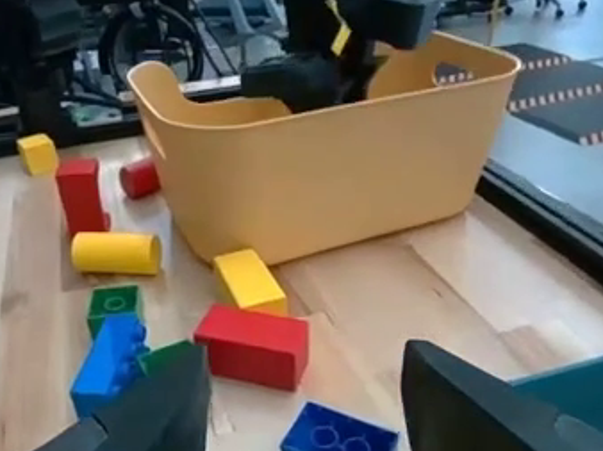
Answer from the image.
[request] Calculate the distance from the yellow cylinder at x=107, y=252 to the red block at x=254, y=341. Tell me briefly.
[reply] Just about 0.16 m.
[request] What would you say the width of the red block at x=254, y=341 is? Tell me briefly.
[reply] Something like 0.04 m.
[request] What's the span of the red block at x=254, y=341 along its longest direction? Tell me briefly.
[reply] I'd say 0.06 m.
